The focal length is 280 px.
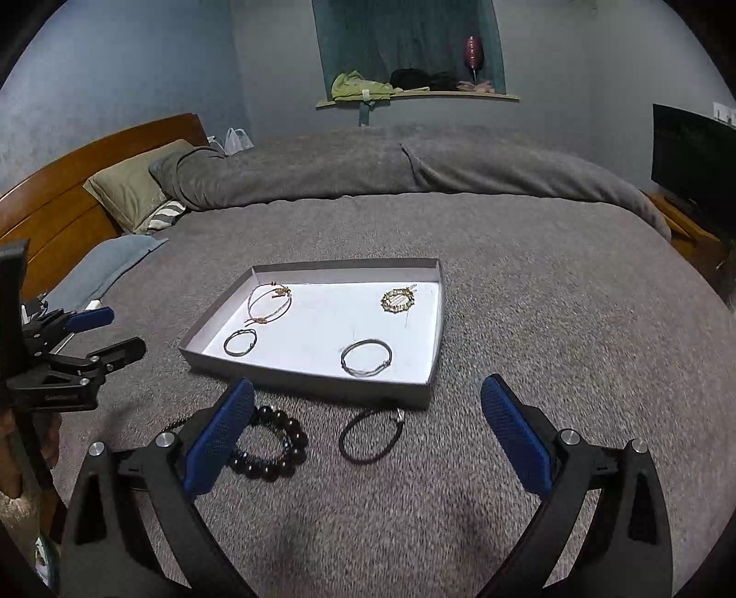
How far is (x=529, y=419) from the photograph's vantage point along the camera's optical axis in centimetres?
7.4

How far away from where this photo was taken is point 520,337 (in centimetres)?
26.3

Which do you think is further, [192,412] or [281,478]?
[192,412]

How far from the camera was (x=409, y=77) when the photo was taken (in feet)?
5.603

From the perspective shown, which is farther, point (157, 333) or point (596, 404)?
point (157, 333)

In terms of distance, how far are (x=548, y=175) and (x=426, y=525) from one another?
0.780m

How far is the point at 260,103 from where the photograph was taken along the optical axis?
192.7cm

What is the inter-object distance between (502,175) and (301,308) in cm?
60.1

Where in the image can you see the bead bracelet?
(299, 437)

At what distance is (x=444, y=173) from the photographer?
65.7 cm

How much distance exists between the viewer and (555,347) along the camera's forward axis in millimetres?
240

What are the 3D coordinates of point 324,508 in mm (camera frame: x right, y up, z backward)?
(-28, -145, -159)

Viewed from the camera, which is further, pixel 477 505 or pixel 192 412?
pixel 192 412

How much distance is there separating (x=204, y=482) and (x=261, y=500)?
0.487 ft

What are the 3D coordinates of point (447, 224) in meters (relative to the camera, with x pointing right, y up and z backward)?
(0.158, 0.148, -0.513)

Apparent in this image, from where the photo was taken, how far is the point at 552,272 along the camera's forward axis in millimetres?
341

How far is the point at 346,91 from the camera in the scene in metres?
1.771

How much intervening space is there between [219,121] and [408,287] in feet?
7.307
